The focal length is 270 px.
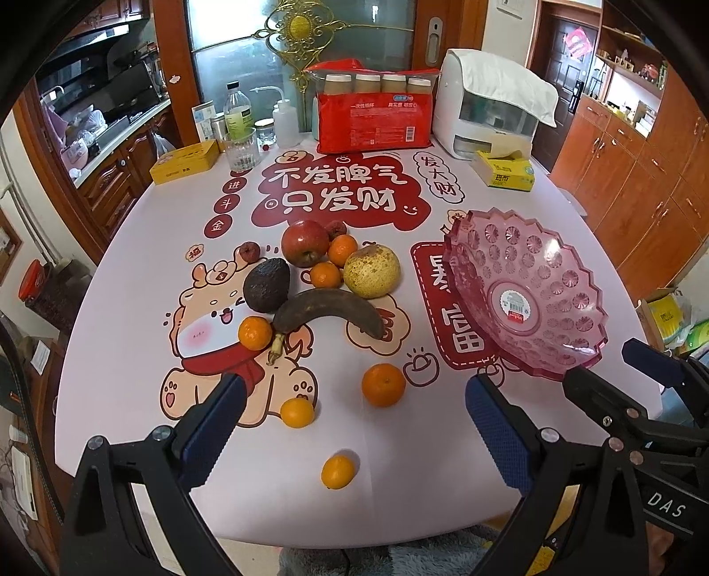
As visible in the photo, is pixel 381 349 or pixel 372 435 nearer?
pixel 372 435

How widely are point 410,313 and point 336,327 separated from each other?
3.76 inches

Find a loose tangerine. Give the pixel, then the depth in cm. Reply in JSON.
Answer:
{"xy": [383, 385], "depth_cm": 25.9}

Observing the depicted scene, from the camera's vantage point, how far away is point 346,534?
0.200 m

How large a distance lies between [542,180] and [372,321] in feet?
2.251

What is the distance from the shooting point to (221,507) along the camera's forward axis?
0.205 metres

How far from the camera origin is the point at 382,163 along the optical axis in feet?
1.810

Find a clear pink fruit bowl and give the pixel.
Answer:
(554, 265)

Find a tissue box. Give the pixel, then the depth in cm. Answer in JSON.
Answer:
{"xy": [505, 170], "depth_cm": 48.7}

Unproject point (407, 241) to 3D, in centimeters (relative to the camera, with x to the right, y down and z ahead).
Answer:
(8.6, -9.3, 41.4)

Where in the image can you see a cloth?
(505, 78)

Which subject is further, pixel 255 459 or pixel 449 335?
pixel 449 335

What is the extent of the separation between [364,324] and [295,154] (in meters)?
0.480

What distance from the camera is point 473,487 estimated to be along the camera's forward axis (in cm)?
22.4

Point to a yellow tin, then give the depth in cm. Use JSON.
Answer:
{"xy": [186, 161], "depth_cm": 51.9}

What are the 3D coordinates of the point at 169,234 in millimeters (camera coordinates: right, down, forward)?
(-350, -126, 426)

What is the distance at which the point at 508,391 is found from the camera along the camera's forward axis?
0.284m

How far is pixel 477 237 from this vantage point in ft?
1.193

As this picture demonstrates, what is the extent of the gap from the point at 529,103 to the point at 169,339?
33.17 inches

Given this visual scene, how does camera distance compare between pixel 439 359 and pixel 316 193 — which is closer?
pixel 439 359

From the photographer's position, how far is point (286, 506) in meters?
0.215

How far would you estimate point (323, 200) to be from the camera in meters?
0.467
